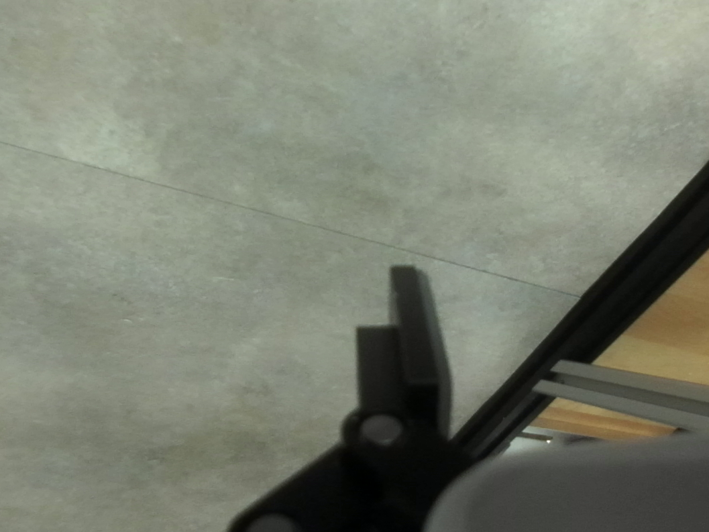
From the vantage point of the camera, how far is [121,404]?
0.40 meters

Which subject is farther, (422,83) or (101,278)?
(101,278)

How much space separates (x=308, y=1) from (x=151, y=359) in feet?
0.68

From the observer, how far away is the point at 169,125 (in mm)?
282

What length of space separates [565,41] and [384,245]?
11.9 cm

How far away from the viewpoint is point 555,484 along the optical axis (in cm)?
7.8

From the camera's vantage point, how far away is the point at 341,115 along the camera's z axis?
287 millimetres

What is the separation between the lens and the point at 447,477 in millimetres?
84

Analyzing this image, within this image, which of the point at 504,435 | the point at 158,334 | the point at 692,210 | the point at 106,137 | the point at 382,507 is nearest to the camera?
the point at 382,507

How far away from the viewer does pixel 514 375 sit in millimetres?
418

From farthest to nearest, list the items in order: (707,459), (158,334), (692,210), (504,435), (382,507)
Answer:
(504,435)
(158,334)
(692,210)
(382,507)
(707,459)

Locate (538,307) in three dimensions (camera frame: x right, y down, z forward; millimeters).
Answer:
(97, 22, 381)

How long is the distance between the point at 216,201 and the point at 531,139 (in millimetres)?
136

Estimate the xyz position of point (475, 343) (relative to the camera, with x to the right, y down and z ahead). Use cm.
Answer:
(6.7, 4.2, 39.5)

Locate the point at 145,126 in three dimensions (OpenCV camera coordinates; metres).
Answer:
(-0.081, -0.054, 0.281)

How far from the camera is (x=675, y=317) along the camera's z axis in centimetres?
40.5

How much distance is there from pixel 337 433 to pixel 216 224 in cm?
18.0

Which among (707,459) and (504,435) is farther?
(504,435)

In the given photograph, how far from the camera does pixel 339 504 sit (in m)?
0.10

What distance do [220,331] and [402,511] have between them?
0.922 feet

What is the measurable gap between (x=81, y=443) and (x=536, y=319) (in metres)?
0.27

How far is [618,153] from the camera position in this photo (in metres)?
0.32

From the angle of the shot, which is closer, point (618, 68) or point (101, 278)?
point (618, 68)
